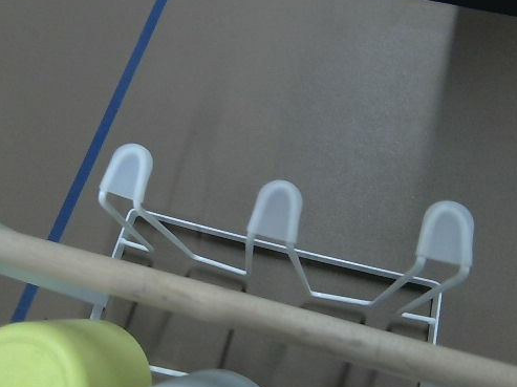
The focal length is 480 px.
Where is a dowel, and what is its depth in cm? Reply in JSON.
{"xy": [468, 373], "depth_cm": 15.9}
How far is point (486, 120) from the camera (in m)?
0.374
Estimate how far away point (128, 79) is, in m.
0.417
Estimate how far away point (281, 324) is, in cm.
16.9
